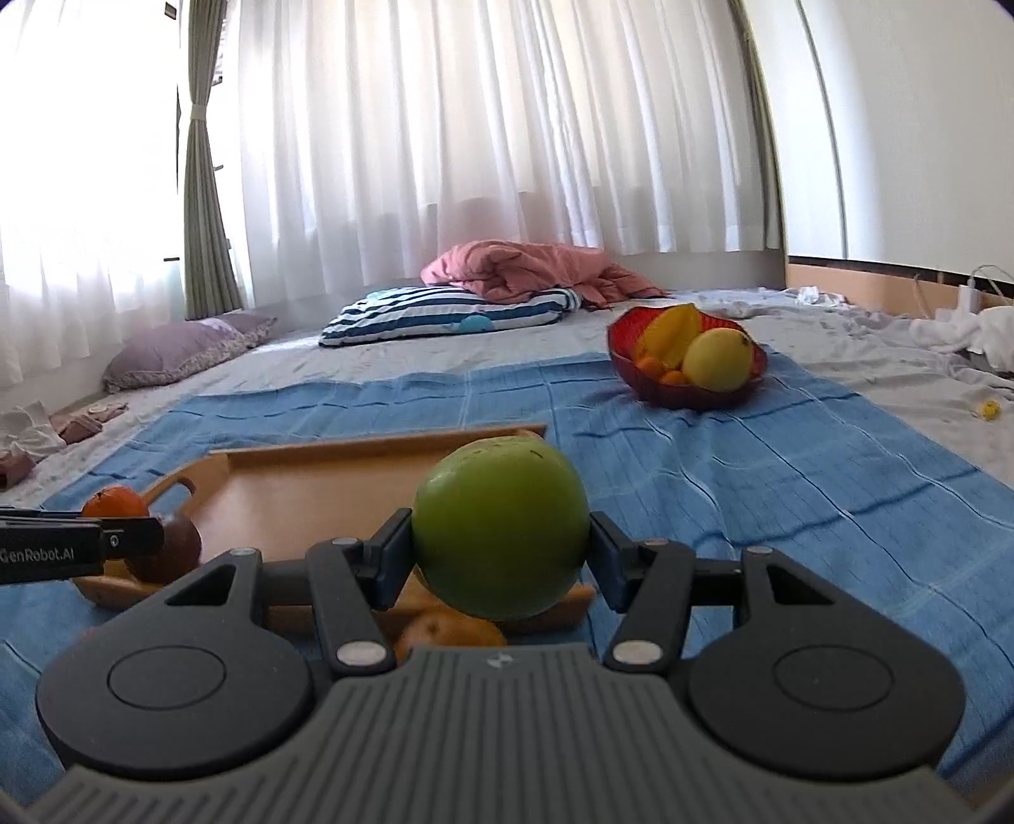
What's the actual width across the green apple?
~1.8 inches
depth of the red bowl
~24.7 inches
